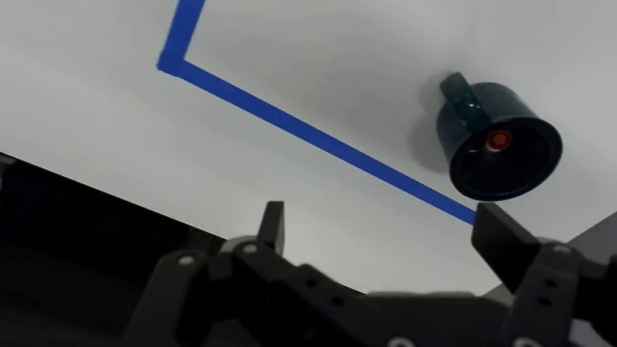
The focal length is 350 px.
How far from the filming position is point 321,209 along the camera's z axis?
0.525 m

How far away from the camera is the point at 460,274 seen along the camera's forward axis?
604 mm

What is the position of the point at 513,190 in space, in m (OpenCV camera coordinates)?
(0.211, 0.016, 0.370)

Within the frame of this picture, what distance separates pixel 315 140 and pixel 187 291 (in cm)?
36.4

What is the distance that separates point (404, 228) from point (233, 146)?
283 millimetres

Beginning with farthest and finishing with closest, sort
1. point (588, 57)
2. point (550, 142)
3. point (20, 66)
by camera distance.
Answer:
point (20, 66), point (588, 57), point (550, 142)

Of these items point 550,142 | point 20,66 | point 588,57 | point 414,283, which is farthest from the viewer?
point 414,283

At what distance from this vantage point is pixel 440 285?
2.060ft

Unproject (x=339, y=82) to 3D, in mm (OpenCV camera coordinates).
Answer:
(32, -104, 398)

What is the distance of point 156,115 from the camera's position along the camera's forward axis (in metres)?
0.439

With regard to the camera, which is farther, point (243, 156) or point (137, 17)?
point (243, 156)

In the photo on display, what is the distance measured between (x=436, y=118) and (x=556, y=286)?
1.156 ft

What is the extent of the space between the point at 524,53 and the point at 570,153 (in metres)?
0.158

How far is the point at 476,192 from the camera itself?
378 mm

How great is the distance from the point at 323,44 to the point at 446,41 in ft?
0.416

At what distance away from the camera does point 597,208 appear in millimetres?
490

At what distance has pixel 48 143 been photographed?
1.561 ft

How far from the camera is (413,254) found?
579mm

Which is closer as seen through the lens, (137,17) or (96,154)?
(137,17)

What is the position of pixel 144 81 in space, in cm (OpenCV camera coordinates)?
(-19.4, -10.8, 41.1)

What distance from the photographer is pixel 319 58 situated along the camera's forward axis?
0.382 metres

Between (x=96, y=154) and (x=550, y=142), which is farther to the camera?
(x=96, y=154)

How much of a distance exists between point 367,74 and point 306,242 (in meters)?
0.294
